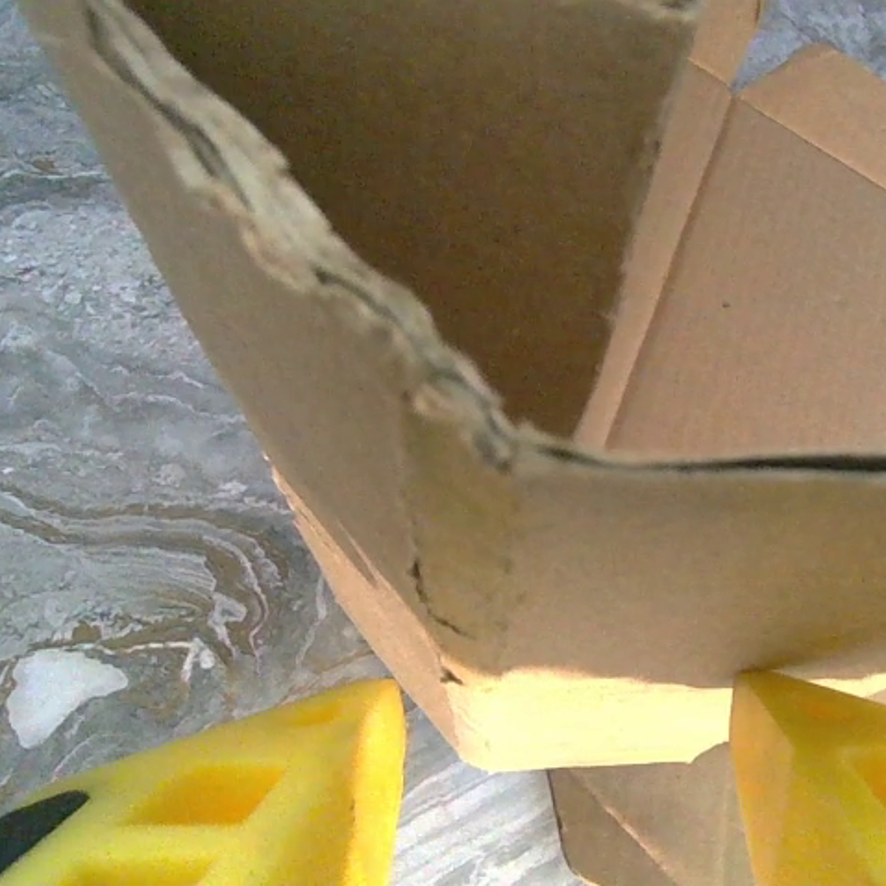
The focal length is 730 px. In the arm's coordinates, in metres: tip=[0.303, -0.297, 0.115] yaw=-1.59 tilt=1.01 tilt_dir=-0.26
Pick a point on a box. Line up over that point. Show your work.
Box: at (509, 555)
Going straight down, the gripper lands at: (563, 716)
Error right in the picture ≈ -0.020 m
Error up in the picture ≈ 0.004 m
Picture right, in the arm's axes = (cos(yaw), sin(yaw)) = (cos(-1.59), sin(-1.59)) = (-0.019, -1.000)
Picture up, in the arm's axes = (-sin(yaw), cos(yaw)) = (1.000, -0.019)
Move = error right × picture right + error up × picture up = -0.020 × (-0.019, -1.000) + 0.004 × (1.000, -0.019) = (0.004, 0.020) m
Goal = tip + move = (0.303, -0.297) + (0.004, 0.020) = (0.307, -0.277) m
Length of the move = √(0.004² + 0.020²) = 0.02040 m
Lined up before moving (within 0.02 m)? 0.02040 ≥ 0.02, so no
